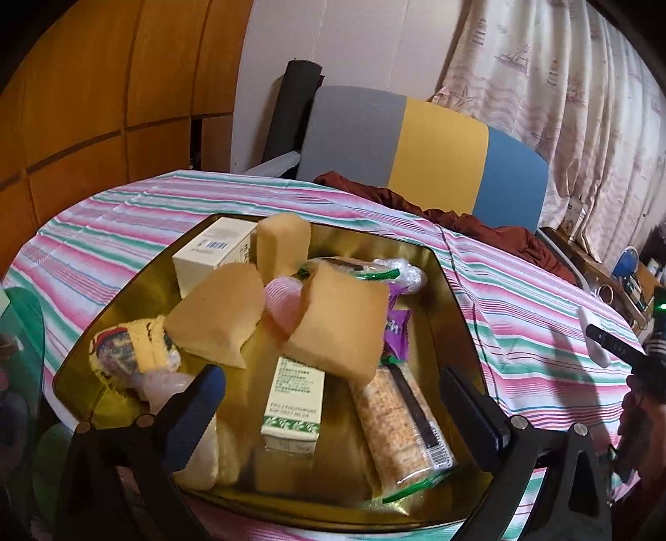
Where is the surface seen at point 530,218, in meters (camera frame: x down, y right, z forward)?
(-0.338, 0.926, 0.886)

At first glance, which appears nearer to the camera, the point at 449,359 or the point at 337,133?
the point at 449,359

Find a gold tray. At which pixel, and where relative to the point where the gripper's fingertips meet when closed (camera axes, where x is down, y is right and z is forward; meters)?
[438,305], offset (-0.021, 0.109, 0.110)

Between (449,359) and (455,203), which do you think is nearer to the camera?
(449,359)

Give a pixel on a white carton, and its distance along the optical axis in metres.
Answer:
(212, 254), 0.214 metres

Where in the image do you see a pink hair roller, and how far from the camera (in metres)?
(283, 302), 0.212 metres

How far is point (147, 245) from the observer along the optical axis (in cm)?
29.9

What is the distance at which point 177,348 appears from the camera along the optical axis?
181mm

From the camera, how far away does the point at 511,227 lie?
642 millimetres

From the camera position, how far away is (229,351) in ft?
0.549

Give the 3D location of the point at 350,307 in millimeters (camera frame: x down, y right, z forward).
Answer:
(10, 13, 160)

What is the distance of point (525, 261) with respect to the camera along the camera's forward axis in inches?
19.36

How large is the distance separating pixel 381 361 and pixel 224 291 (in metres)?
0.130

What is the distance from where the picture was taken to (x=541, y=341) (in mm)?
263

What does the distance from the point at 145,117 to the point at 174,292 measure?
837 mm

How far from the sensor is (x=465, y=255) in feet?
1.415

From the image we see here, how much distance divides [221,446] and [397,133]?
1075 mm

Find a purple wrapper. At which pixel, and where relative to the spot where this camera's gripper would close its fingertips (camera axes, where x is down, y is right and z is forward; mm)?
[396,329], offset (-4, 52, 68)

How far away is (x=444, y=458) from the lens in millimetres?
120

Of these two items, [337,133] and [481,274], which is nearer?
[481,274]

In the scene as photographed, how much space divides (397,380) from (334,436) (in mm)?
59

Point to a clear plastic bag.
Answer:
[165, 385]

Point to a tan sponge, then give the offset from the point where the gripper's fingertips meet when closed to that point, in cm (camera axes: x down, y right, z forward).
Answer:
[339,321], offset (-1.7, 0.6, 2.1)
